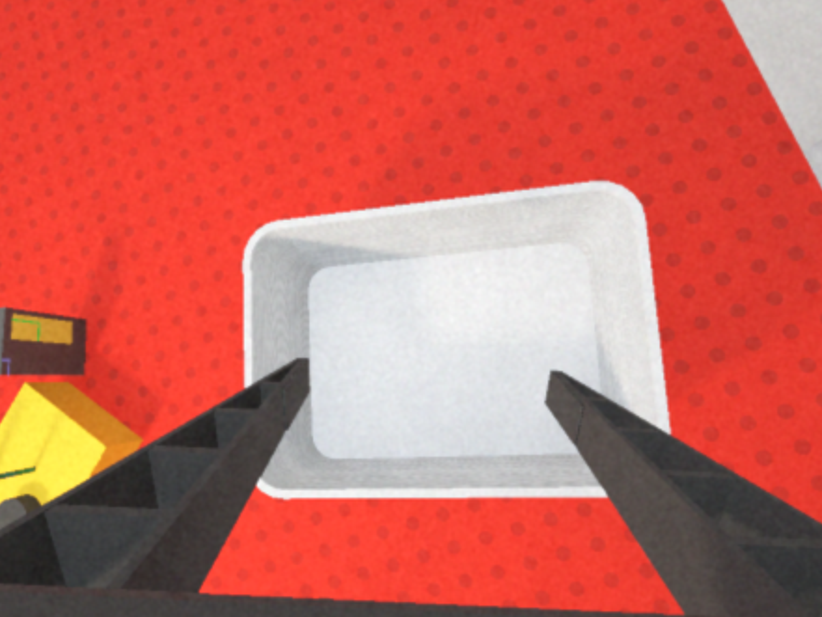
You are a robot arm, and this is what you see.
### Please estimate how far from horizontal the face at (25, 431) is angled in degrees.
0 deg

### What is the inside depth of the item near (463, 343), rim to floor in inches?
3 inches

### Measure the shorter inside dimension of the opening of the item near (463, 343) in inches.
6 inches

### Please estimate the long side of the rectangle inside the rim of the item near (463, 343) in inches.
8 inches

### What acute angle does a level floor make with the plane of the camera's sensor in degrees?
13 deg

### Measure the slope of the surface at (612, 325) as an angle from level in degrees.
90 deg

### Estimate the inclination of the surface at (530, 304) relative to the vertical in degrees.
90 deg

